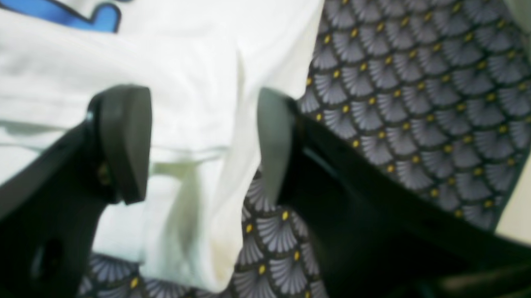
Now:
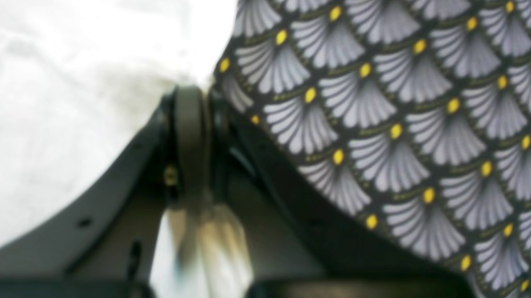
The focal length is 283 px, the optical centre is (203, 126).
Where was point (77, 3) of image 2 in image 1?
[165, 44]
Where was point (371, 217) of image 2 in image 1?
hidden
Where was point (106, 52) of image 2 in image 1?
[181, 80]
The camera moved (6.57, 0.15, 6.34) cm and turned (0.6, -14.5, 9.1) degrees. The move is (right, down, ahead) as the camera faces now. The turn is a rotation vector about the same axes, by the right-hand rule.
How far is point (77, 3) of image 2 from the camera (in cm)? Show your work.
In image 1: (165, 44)
Lens distortion: small
With the camera's turn undone = (165, 44) rotated by (-0.6, 14.5, -9.1) degrees = (225, 49)
Shift in x = 225 - 77 = 148 px
Pixels from centre = 225 - 203 = 22 px
Depth = (focal length × move right - pixels from centre × move ahead) / shift = (283 × 6.57 - 22 × 6.34) / 148 = (1859.31 - 139.48) / 148 = 1719.83 / 148 = 11.6 cm
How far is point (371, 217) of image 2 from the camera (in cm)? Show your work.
In image 1: hidden, so can't triangulate
Depth by eye ≈ 11.2 cm
